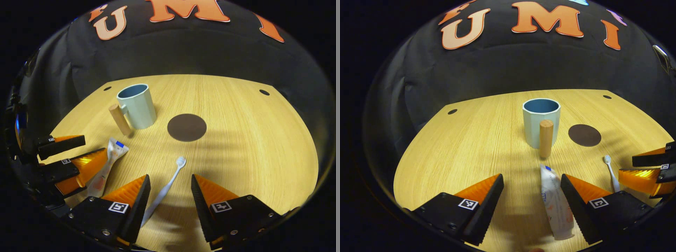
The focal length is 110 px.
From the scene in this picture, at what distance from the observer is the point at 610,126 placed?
23.7 centimetres

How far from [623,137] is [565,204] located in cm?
28.0

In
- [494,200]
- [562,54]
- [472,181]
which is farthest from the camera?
[562,54]

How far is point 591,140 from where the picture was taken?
21.5cm

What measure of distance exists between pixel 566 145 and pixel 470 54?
0.627 metres

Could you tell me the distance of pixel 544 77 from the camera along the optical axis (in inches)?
20.01

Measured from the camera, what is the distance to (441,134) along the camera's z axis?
0.363 m

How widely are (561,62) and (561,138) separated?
18.40 inches

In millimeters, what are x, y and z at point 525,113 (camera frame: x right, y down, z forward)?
(32, -26, 203)

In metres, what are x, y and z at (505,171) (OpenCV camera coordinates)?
(-0.007, 0.102, 0.203)

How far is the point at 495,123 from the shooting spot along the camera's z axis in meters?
0.351

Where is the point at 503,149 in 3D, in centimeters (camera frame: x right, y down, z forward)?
(-1.1, 6.1, 25.5)

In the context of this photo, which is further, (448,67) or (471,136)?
(448,67)

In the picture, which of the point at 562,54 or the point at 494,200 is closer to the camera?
the point at 494,200

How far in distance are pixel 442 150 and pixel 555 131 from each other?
0.313m

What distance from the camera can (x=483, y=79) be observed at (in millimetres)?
540

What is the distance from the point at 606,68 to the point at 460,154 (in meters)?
0.826

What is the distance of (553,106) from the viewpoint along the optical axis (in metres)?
0.220

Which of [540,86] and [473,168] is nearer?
[473,168]

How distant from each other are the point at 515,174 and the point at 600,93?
25.87 inches

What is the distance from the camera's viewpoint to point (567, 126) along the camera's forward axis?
0.915ft

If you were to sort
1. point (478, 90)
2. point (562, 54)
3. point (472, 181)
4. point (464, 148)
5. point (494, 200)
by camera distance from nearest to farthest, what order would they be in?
point (494, 200) < point (472, 181) < point (464, 148) < point (562, 54) < point (478, 90)

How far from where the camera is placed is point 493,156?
0.797 feet
